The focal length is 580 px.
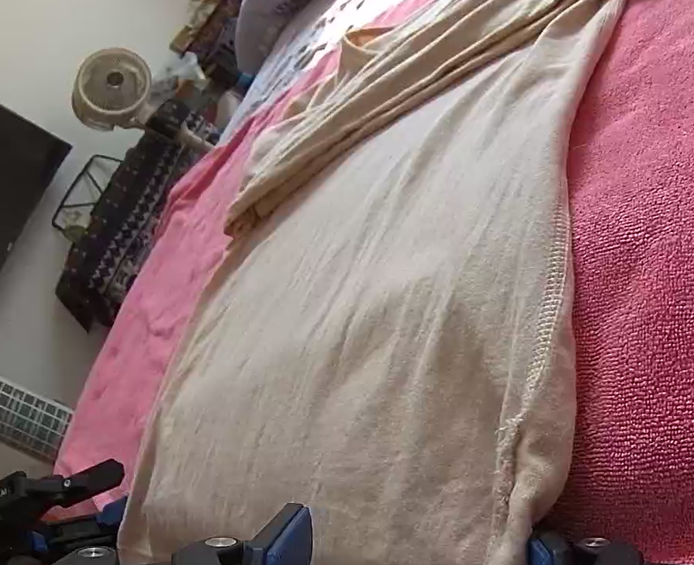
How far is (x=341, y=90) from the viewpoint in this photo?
502 mm

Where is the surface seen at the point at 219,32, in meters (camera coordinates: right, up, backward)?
(-0.533, 1.039, -2.198)

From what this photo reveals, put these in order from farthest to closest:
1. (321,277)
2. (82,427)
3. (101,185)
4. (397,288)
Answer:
(101,185), (82,427), (321,277), (397,288)

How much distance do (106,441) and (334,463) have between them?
0.439m

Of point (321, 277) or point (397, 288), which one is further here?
point (321, 277)

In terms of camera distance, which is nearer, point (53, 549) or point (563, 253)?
point (563, 253)

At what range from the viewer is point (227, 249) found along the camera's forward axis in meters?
0.497

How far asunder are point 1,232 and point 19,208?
10.7 centimetres

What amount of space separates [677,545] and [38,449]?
1688mm

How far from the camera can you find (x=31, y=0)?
2008mm

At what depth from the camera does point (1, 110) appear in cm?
176.7

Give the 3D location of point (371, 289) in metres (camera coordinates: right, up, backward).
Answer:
(0.010, -0.003, -0.241)

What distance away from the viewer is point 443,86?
1.096 ft

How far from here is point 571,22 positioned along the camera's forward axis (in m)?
0.244

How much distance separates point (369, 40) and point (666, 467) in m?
0.524

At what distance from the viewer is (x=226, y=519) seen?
0.263 m

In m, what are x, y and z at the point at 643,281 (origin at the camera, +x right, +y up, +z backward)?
(0.075, 0.002, -0.135)

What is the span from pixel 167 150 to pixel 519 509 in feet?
6.519

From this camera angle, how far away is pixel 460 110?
0.286 metres

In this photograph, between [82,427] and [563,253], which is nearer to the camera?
[563,253]

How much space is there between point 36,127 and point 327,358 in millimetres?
2054

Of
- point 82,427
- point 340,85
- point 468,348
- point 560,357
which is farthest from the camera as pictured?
point 82,427

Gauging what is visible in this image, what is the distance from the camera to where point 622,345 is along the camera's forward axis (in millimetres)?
132
